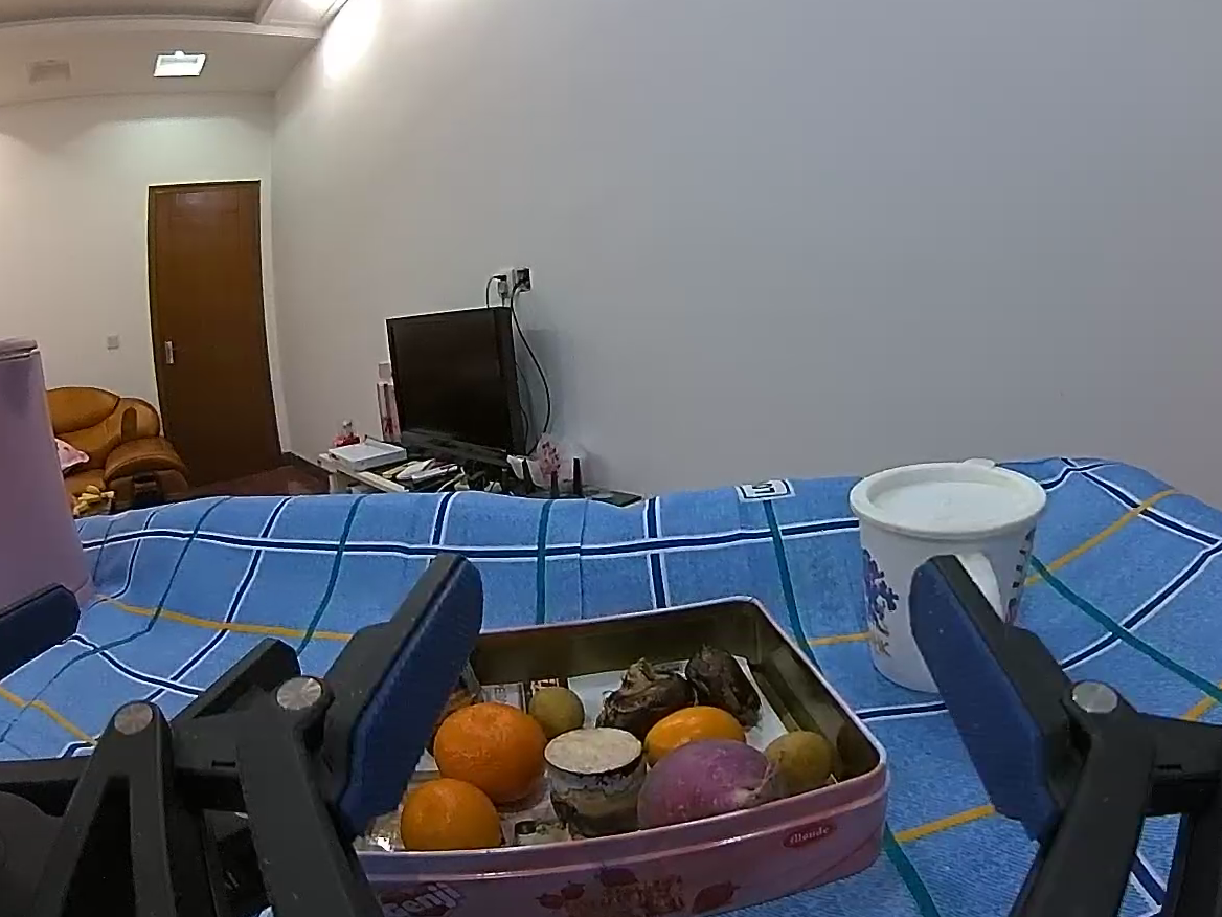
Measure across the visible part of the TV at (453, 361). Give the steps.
Physical span: about 44.7 cm
Edge pixels: (448, 312), (464, 447)
Apparent span = sqrt((464 - 448)^2 + (447 - 312)^2) = 136 px
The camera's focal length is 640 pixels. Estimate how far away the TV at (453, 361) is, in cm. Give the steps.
Distance = focal length * physical span / apparent span = 640 * 44.7 / 136 = 210.4 cm
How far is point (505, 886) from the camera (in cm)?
14.3
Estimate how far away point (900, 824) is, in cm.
19.5
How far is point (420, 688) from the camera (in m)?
0.08
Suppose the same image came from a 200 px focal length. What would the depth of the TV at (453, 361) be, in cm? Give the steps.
Distance = focal length * physical span / apparent span = 200 * 44.7 / 136 = 65.7 cm
